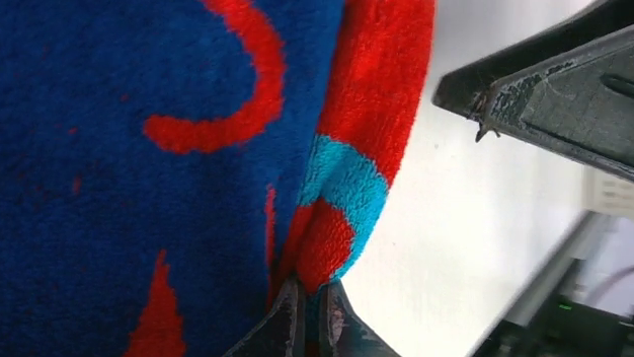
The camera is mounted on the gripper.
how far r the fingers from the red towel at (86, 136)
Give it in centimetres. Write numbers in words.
eight centimetres
